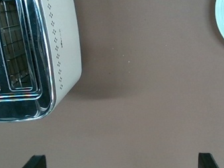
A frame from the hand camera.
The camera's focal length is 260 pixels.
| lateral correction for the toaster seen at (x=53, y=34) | left |
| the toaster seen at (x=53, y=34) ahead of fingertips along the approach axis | 246 millimeters |
